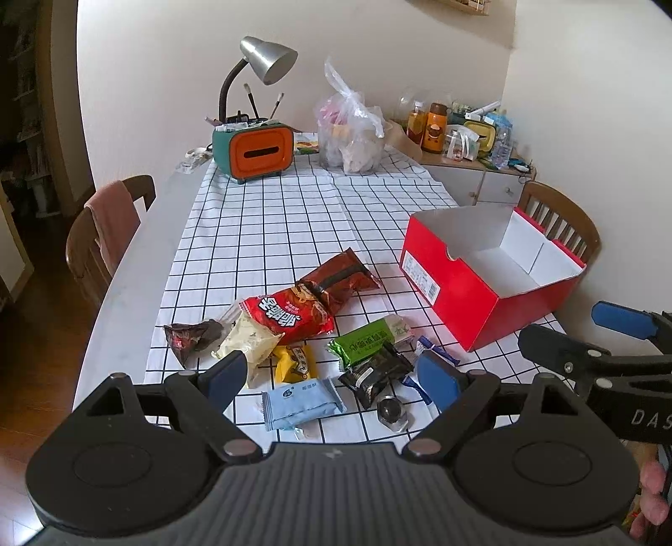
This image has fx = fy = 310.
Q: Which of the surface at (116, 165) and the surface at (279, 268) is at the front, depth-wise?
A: the surface at (279, 268)
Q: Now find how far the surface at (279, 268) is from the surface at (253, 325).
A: 0.182 m
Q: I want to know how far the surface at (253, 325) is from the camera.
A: 0.361 m
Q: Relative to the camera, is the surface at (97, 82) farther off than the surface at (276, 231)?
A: yes
